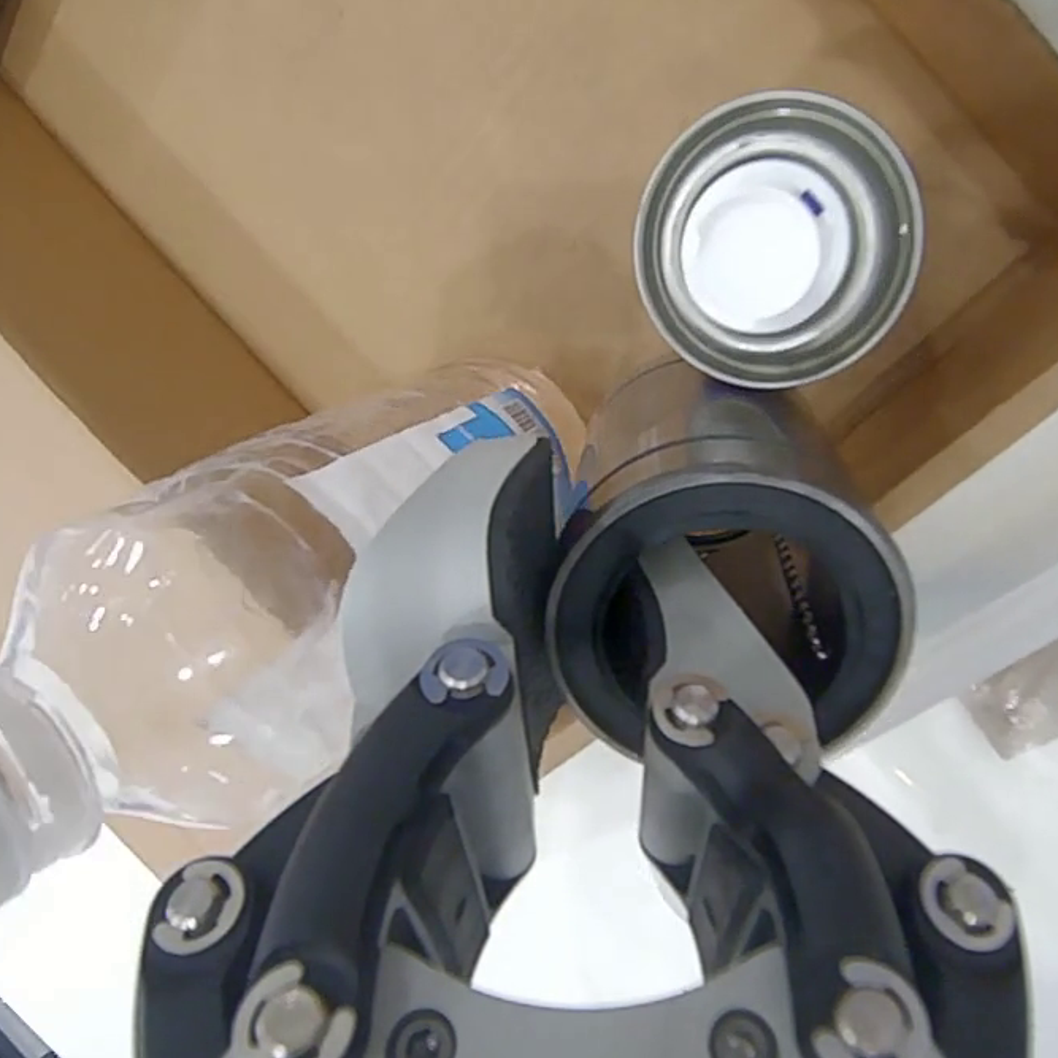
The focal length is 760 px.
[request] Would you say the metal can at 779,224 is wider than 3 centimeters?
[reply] yes
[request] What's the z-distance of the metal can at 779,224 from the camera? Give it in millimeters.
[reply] I'd say 100 millimeters.
